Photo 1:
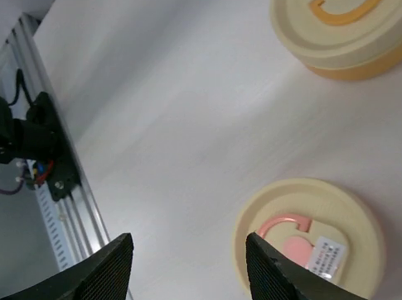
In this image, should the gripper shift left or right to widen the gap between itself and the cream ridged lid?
Left.
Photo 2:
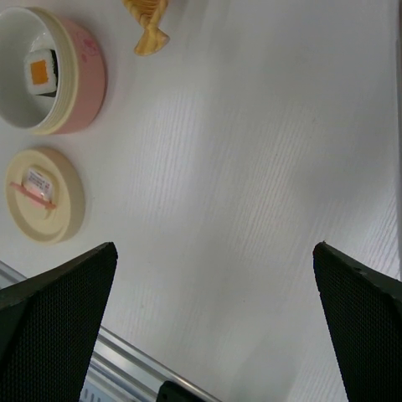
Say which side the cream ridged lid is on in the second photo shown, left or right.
Left.
